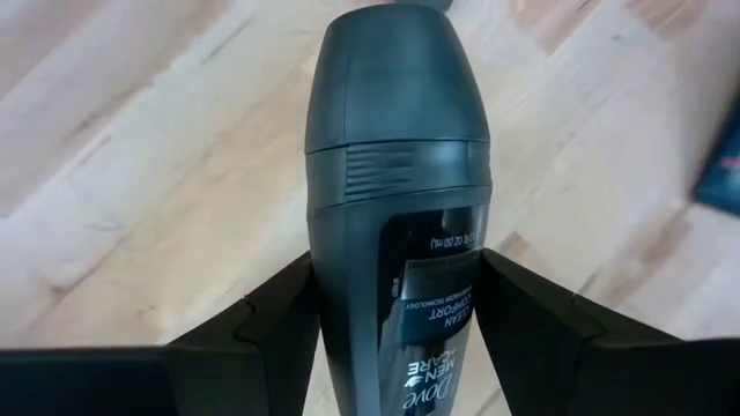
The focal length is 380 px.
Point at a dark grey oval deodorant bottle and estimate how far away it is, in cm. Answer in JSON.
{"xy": [399, 172], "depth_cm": 7.8}
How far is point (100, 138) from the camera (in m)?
0.176
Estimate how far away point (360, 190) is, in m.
0.079
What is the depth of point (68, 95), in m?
0.178
